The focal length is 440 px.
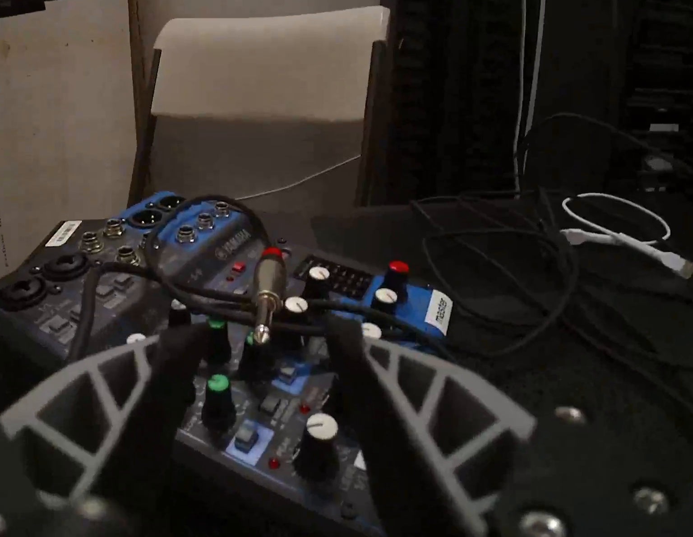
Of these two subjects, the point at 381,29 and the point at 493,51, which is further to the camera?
the point at 493,51

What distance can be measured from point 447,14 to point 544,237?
0.840 metres

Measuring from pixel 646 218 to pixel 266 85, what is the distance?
25.47 inches

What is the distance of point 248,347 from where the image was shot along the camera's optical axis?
161 mm

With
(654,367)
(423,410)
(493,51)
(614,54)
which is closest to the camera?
(423,410)

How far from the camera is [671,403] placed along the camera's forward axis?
0.696ft

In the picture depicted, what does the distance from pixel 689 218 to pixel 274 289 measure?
43.6 centimetres

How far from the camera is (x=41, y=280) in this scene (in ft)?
0.570

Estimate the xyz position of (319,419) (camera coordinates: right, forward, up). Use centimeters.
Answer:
(-0.7, 13.5, -4.6)

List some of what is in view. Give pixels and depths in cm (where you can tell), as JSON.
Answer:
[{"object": "aux cable", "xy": [270, 284]}, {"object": "mixer", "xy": [131, 299], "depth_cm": 17.9}]

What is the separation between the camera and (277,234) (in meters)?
0.349

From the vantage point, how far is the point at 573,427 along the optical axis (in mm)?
79

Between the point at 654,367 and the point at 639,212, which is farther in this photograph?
the point at 639,212

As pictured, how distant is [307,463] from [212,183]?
1.104 m

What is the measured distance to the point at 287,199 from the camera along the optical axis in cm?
122.8

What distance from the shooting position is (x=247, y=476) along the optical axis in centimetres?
13.3

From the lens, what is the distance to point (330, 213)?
1.290ft

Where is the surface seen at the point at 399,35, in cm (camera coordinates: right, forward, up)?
(13.2, 95.8, 52.7)
